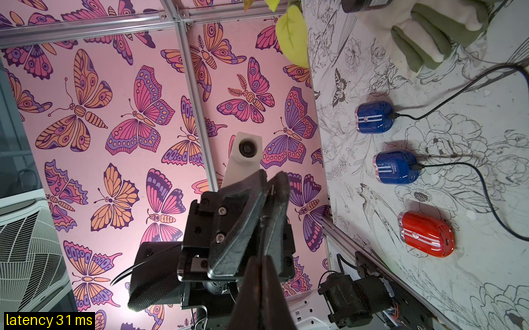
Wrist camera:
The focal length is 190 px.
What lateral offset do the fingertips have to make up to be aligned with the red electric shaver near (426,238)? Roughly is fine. Right by 25cm.
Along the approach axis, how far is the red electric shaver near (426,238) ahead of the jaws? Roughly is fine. 14cm.
